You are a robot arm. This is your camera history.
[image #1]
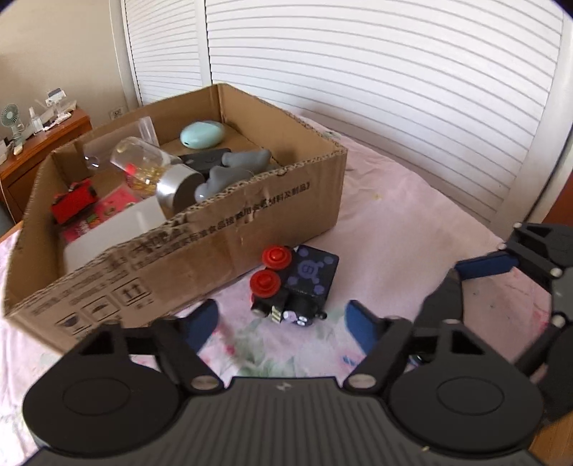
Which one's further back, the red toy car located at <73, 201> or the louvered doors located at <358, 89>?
The louvered doors are the more distant one.
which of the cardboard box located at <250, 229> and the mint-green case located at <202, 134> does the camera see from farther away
The farther one is the mint-green case.
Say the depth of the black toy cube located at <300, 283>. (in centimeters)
It's roughly 16.2 cm from the lens.
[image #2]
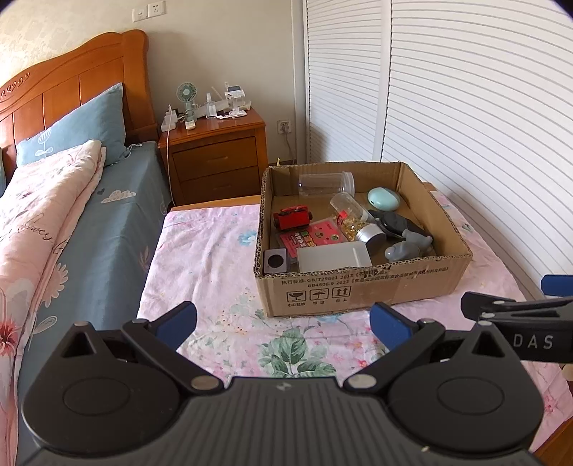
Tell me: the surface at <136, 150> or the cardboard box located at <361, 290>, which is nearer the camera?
The cardboard box located at <361, 290>, I think.
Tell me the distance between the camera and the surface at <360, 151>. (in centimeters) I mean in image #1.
31.1 cm.
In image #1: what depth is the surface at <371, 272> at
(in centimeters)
19.7 cm or so.
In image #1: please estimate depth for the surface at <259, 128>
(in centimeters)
26.8 cm.
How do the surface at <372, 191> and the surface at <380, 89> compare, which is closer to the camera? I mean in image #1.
Pretty sure it's the surface at <372, 191>.
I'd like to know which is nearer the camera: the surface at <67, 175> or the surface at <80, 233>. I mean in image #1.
Pretty sure it's the surface at <80, 233>.
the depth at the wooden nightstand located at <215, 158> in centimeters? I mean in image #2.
110.5 cm.
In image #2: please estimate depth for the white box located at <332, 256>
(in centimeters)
Maybe 30.0 cm.
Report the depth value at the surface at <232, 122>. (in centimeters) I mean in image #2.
About 108.1 cm.
